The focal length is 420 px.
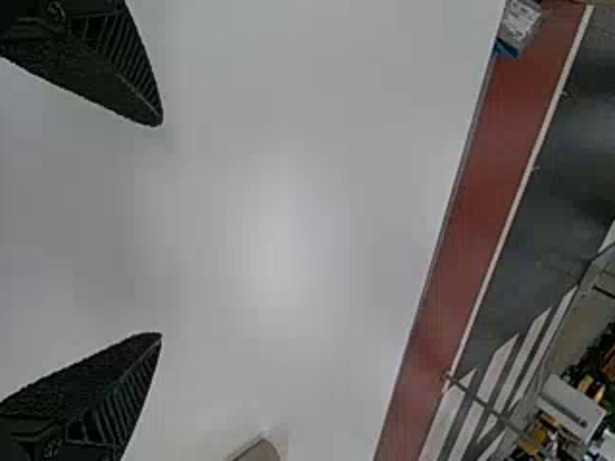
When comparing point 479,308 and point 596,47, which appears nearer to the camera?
point 596,47

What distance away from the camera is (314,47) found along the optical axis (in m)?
0.28

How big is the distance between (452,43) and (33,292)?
37.9cm

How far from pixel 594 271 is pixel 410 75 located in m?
6.67

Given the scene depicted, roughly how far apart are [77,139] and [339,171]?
0.651ft

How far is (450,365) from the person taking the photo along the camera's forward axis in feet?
11.41

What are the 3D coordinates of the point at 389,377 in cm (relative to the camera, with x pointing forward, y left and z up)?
(61.3, -12.2, -21.9)

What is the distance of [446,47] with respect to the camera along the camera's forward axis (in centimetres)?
37.2

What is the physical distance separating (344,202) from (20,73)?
25.1cm

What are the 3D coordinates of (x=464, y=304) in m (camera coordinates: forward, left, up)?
(3.102, -1.192, -0.561)

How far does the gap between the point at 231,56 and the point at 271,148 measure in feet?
0.23

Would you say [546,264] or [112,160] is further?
[546,264]

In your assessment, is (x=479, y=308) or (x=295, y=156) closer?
(x=295, y=156)

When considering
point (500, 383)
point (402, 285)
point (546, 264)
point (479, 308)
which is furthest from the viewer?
point (500, 383)

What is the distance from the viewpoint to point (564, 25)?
226.5 cm

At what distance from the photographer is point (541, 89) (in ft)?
7.97

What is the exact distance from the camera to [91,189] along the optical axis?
0.768 feet

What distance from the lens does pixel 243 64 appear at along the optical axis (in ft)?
0.84

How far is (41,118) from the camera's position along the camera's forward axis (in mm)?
205

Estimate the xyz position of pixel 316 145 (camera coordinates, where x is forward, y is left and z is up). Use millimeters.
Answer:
(323, -7, 66)

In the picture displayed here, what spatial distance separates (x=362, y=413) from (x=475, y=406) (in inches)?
188.96

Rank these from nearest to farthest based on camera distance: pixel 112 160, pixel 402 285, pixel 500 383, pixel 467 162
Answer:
pixel 112 160
pixel 402 285
pixel 467 162
pixel 500 383

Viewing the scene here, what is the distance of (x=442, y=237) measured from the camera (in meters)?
2.46
